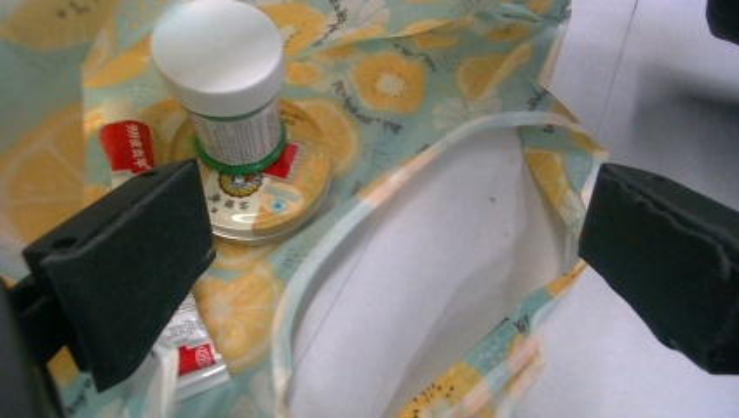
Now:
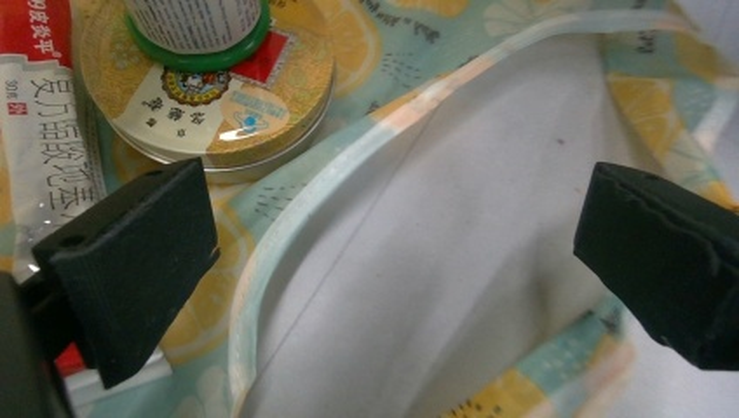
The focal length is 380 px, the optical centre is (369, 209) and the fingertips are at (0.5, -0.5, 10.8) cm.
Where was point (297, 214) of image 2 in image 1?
[312, 264]
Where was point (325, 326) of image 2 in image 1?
[333, 340]
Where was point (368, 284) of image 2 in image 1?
[361, 310]
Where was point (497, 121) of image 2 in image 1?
[448, 187]
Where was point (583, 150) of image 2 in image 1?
[508, 205]
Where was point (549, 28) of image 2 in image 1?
[475, 126]
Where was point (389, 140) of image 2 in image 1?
[370, 211]
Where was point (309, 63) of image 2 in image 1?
[313, 163]
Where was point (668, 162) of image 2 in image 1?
[562, 212]
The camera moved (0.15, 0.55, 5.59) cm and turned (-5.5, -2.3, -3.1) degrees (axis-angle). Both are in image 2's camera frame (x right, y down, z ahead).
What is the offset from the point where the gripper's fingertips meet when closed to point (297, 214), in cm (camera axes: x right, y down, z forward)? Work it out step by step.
Same point in image 1: (312, 264)
Lens distortion: small
Without the rotation = (312, 264) rotated by (5.5, 2.3, 3.1) degrees = (326, 224)
Disparity in x = 326 - 297 = 29 px
Pixels from centre = 326 - 369 = -43 px
Depth = (focal length * move right - pixels from centre * move ahead) / disparity = (380 * 0.15 - (-43) * 5.59) / 29 = (57 - (-240.37)) / 29 = 297.37 / 29 = 10.3 cm
Right of the camera = (x - centre x) * depth / focal length = (297 - 369) * 10.3 / 380 = -2.0 cm
Down from the camera = (y - centre y) * depth / focal length = (214 - 209) * 10.3 / 380 = 0.1 cm
Offset = (right, down, depth) - fingertips = (-2.0, 0.1, 10.3) - (0.5, -0.5, 10.8) = (-2.5, 0.6, -0.5) cm
Between the fingers? maybe
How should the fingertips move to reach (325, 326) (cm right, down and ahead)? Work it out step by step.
Same point in image 1: (333, 340)
Lens distortion: small
Without the rotation = (333, 340) rotated by (5.5, 2.3, 3.1) degrees = (343, 298)
Disparity in y = 298 - 326 = -28 px
Pixels from centre = 298 - 209 = 89 px
Depth = (focal length * move down - pixels from centre * move ahead) / disparity = (380 * 0.55 - 89 * 5.59) / (-28) = (209 - 497.51) / (-28) = -288.51 / (-28) = 10.3 cm
Right of the camera = (x - centre x) * depth / focal length = (325 - 369) * 10.3 / 380 = -1.2 cm
Down from the camera = (y - centre y) * depth / focal length = (326 - 209) * 10.3 / 380 = 3.2 cm
Offset = (right, down, depth) - fingertips = (-1.2, 3.2, 10.3) - (0.5, -0.5, 10.8) = (-1.7, 3.7, -0.5) cm
Between the fingers? no
